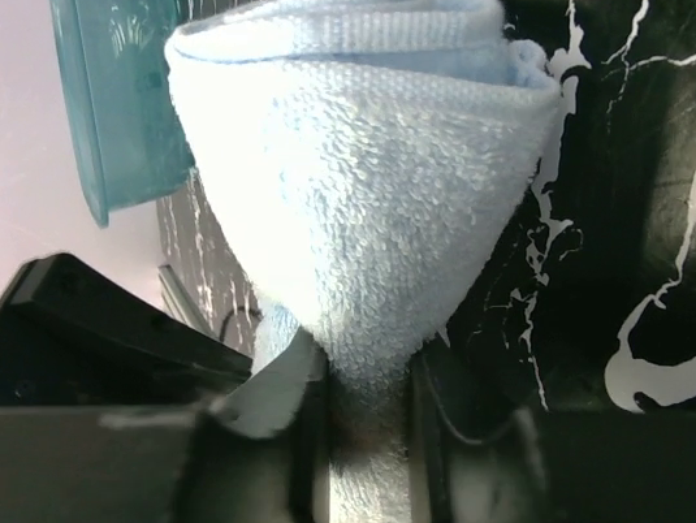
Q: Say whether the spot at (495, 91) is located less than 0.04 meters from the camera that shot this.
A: nope
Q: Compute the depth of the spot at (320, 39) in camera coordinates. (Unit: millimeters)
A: 91
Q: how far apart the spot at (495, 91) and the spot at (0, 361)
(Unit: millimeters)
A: 166
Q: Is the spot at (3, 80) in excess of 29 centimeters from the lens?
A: yep
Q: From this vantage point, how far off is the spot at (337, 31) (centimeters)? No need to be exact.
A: 9
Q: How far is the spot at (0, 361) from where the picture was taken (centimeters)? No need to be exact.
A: 16
